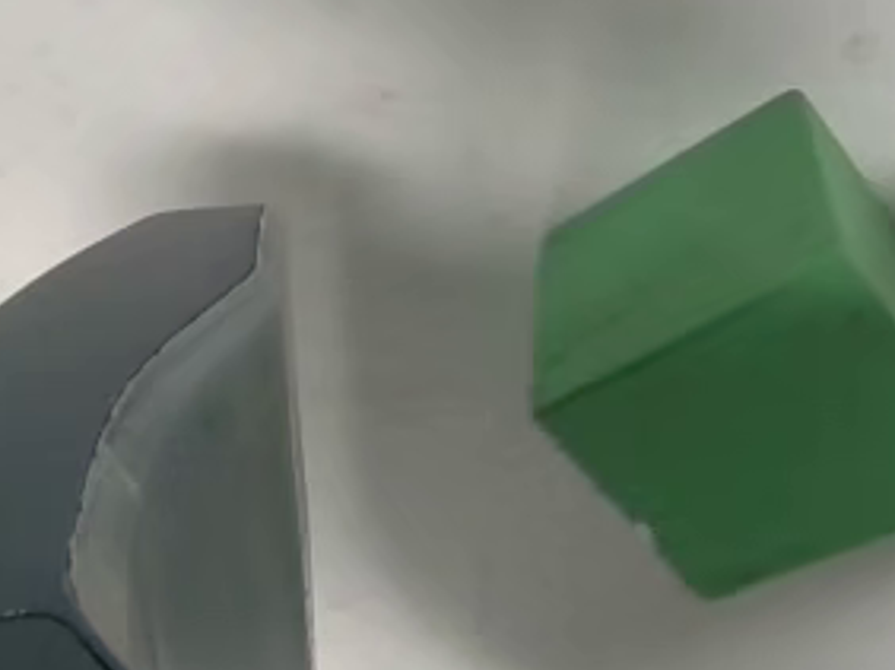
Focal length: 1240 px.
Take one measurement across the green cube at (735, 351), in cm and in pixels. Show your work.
True size ~ 5.4 cm
Edges: (635, 182), (852, 548)
Size in pixels = sqrt((852 - 635)**2 + (548 - 182)**2) = 425 px
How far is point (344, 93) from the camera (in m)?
0.171
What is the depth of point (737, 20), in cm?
15.4
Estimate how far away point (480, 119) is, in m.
0.170
